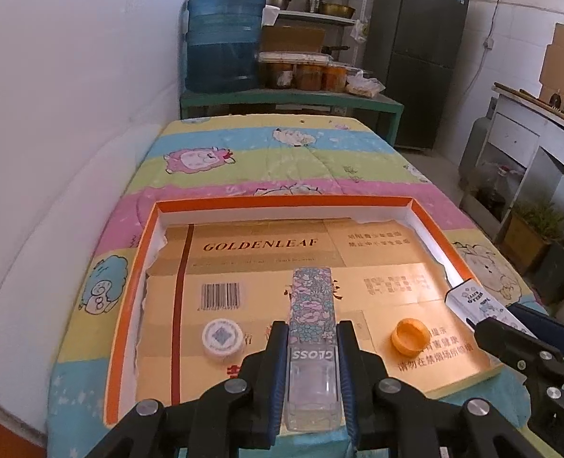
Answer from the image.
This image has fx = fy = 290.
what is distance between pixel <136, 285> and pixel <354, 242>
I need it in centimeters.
Approx. 21.6 cm
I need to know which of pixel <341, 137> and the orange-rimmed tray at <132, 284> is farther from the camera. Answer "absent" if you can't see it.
Pixel <341, 137>
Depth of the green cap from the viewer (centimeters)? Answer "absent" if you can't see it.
absent
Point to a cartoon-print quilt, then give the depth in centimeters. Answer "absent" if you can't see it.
<269, 159>, 46.4 cm
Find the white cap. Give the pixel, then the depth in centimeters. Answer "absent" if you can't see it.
<221, 339>, 18.6 cm
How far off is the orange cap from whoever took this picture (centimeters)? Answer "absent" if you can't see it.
Approx. 20.3 cm
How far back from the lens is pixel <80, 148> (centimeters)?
Approx. 26.0 cm
